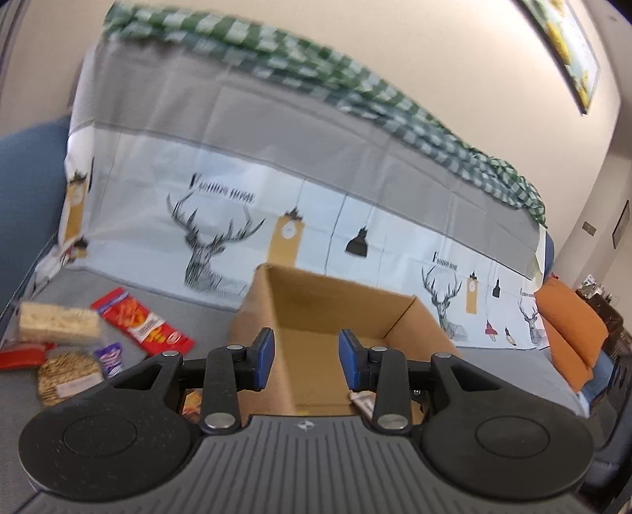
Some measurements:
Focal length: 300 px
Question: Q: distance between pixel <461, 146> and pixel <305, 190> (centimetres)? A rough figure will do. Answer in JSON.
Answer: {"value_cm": 51}

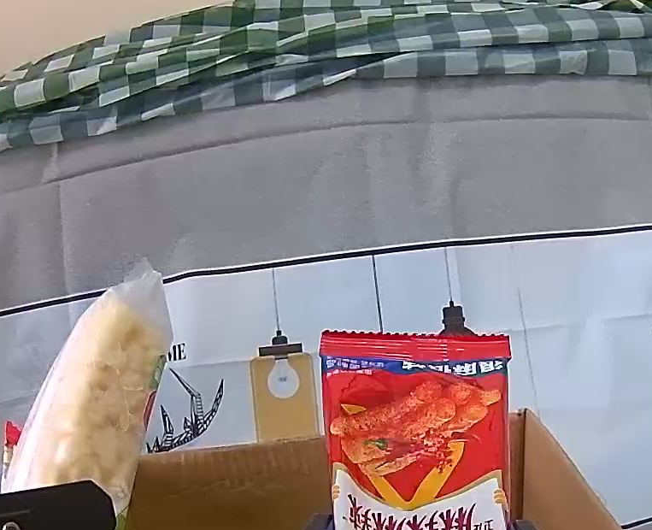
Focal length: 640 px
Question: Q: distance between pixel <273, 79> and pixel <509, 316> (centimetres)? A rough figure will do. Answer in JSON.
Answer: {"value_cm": 33}

